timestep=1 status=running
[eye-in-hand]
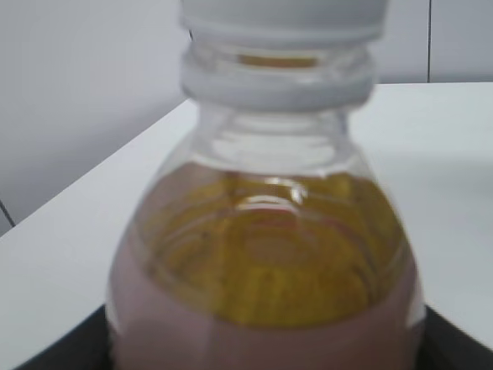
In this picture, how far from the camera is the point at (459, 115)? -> 0.480 m.
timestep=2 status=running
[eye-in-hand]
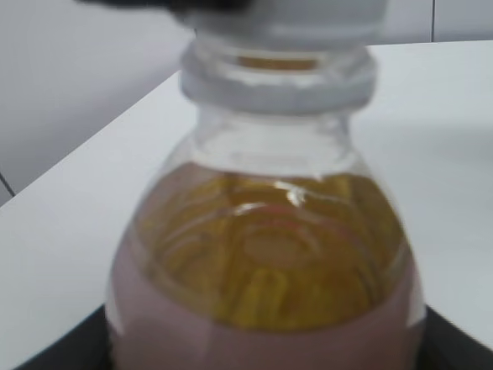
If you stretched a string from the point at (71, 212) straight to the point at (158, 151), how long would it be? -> 0.117 m.
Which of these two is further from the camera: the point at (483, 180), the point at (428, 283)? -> The point at (483, 180).
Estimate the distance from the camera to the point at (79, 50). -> 0.580 m.
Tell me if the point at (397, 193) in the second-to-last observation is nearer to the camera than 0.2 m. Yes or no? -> No.
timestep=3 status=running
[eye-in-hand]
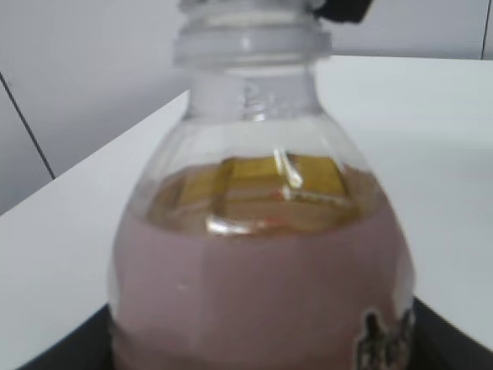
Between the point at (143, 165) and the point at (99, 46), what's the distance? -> 0.209 m.
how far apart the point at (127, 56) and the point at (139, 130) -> 0.130 m.
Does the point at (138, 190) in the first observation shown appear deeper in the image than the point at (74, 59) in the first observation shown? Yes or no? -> No.
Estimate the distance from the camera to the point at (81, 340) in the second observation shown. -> 0.119 m.
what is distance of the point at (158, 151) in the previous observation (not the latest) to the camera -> 0.474 m.
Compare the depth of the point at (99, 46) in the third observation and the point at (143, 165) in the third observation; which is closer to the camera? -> The point at (143, 165) in the third observation.
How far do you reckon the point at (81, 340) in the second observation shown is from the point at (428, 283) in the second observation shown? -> 0.211 m.
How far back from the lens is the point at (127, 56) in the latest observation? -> 0.603 m.
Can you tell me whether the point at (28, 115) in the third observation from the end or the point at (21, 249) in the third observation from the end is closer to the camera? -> The point at (21, 249) in the third observation from the end.
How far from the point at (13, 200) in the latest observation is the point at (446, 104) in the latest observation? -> 0.525 m.
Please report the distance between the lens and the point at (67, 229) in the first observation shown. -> 0.433 m.
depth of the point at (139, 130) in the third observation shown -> 0.551 m.
